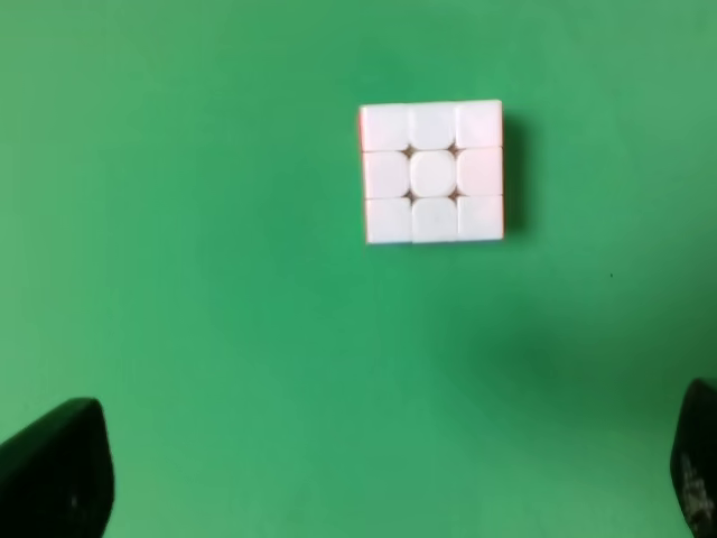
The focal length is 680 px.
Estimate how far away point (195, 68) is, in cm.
32.8
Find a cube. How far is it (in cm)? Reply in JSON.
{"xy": [431, 170], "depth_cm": 28.0}
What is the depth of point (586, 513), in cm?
35.3
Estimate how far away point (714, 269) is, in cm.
33.6
